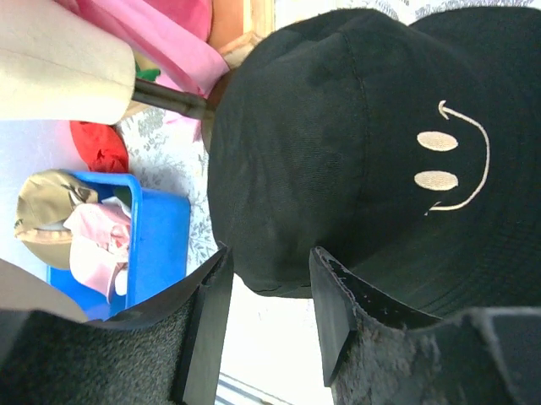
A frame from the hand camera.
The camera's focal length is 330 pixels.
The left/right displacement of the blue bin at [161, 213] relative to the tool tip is 18.6cm to the left.
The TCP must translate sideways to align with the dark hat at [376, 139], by 4.3cm to the right.
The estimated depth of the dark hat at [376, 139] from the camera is 13.6cm.
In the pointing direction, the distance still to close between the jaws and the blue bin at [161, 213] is 26.0cm.
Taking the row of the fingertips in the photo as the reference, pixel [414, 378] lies below it.
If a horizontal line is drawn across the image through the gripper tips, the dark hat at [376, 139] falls above it.
